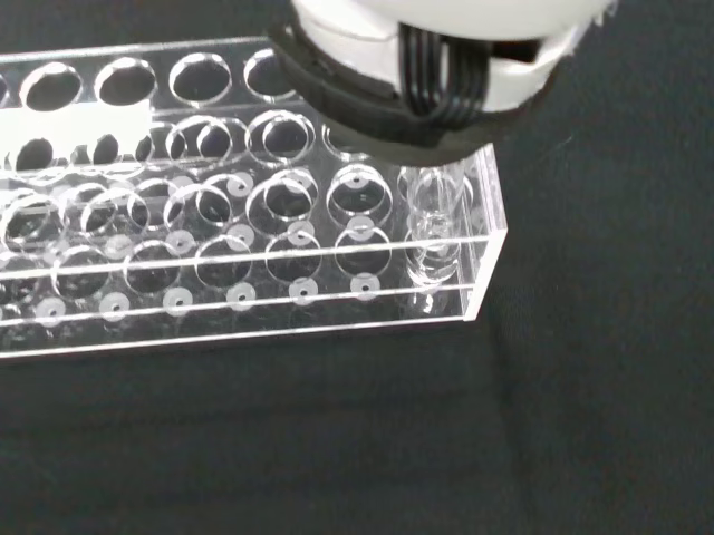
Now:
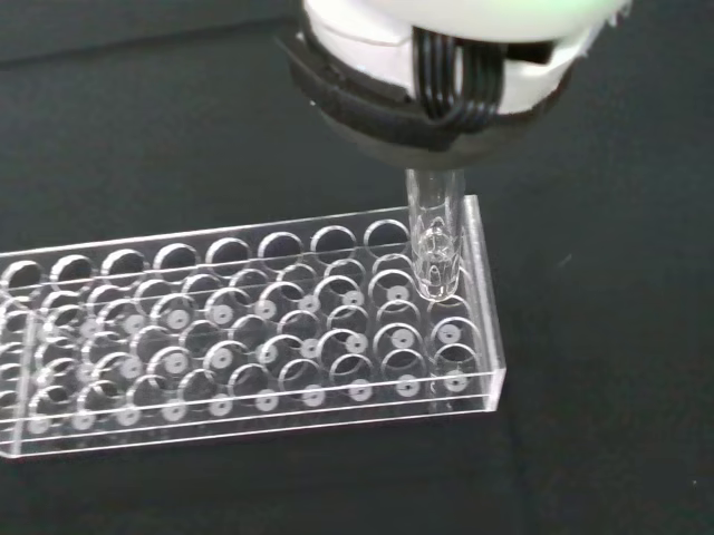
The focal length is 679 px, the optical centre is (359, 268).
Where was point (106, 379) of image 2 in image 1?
out of view
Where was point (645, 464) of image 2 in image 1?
[664, 386]
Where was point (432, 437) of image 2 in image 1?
[396, 350]
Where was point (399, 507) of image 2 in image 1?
[352, 436]
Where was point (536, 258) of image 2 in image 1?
[530, 141]
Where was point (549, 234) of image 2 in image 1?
[547, 115]
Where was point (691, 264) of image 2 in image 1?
out of view
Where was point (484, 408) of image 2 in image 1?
[463, 314]
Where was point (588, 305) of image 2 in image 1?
[594, 198]
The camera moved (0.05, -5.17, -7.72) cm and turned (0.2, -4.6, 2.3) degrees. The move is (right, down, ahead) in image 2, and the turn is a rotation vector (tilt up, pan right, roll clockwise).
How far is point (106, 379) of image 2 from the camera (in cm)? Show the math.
Match in image 1: out of view, so can't triangulate
Depth by eye ≈ 35.8 cm
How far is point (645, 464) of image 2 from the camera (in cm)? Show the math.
Match in image 1: (664, 386)
Lens distortion: small
With the camera's turn undone = (664, 386) rotated by (-0.2, 4.6, -2.3) degrees = (737, 379)
Shift in x = 737 - 645 = 92 px
Pixels from centre = 737 - 359 = 378 px
Depth = (focal length · move right - pixels from centre · move ahead) / shift = (679 · 0.05 - 378 · (-7.72)) / 92 = (33.95 - (-2918.16)) / 92 = 2952.11 / 92 = 32.1 cm
